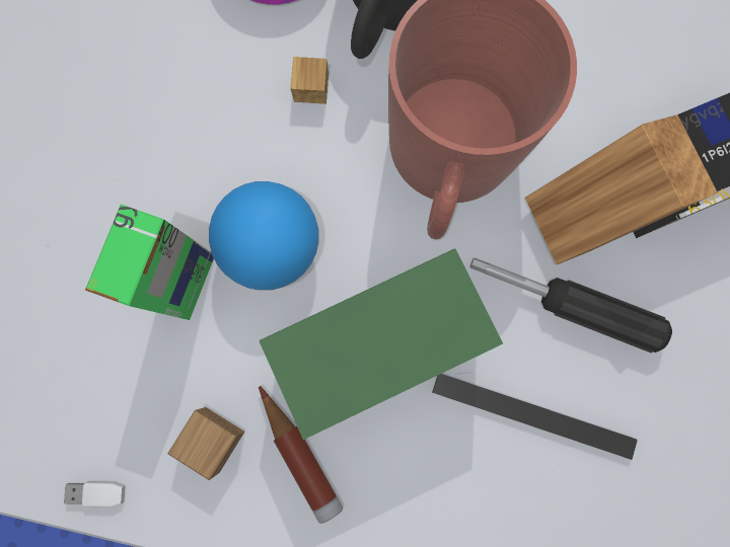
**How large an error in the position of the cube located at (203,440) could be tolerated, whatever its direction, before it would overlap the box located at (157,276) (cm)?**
5.7 cm

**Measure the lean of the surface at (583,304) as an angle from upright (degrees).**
82 deg

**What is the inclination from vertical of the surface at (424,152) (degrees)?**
1 deg

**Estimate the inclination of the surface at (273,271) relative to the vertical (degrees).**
36 deg

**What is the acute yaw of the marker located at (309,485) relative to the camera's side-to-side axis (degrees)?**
60 deg

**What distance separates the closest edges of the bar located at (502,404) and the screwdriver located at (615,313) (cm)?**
5.4 cm

